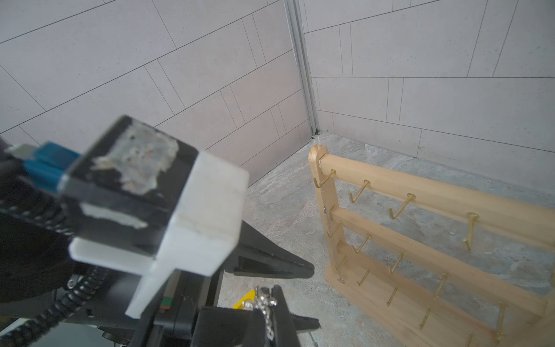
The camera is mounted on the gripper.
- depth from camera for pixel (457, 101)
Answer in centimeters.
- Approximately 43 cm.
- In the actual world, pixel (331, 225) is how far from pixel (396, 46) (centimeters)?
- My estimate is 45 cm.
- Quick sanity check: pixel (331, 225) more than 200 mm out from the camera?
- Yes
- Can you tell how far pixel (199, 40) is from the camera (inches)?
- Approximately 22 in.
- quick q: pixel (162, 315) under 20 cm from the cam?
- Yes
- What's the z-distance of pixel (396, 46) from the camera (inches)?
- About 18 in.
